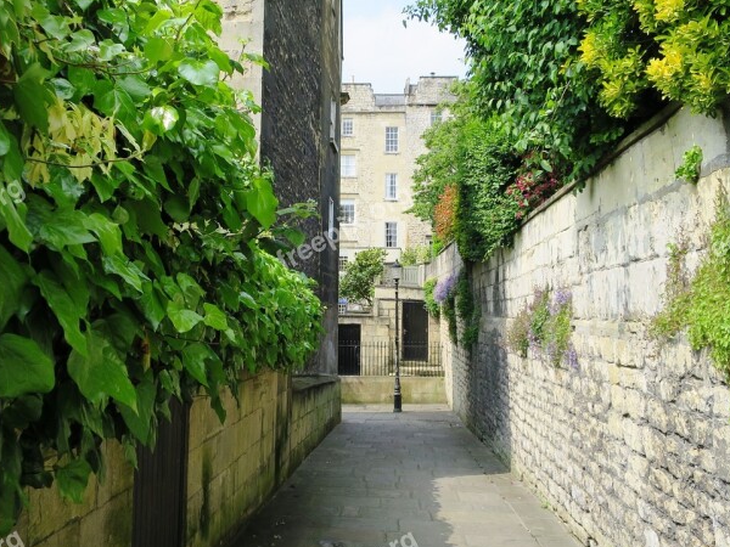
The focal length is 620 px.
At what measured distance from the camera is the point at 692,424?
11.3 ft

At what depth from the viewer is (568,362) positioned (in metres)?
5.91

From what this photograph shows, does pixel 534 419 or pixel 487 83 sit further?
pixel 534 419

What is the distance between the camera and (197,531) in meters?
4.49

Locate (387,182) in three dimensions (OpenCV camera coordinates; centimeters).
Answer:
(139, -555, 3818)

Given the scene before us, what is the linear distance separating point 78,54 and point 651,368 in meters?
3.73

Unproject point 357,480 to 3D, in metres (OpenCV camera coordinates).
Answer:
(-0.10, 2.62, 7.92)

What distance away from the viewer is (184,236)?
2.44 metres

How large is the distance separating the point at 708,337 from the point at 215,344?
256cm

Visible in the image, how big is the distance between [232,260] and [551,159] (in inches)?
179

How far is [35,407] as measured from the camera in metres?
1.26

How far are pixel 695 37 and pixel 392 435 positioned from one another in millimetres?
10160

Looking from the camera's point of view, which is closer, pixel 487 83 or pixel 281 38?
pixel 487 83

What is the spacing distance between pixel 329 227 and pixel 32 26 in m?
13.3

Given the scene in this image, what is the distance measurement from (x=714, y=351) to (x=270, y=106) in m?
6.96

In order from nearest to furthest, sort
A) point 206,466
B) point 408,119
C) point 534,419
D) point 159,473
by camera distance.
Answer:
point 159,473, point 206,466, point 534,419, point 408,119

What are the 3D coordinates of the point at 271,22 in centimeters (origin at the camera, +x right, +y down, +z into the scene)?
(-130, -350, 869)

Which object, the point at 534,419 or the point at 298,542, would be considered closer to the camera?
the point at 298,542

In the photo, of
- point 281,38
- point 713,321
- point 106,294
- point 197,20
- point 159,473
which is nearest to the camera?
point 106,294

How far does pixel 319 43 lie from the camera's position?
12955 millimetres

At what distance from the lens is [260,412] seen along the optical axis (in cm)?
639

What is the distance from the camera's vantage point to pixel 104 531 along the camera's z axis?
3034 millimetres

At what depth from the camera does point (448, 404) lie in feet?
59.3
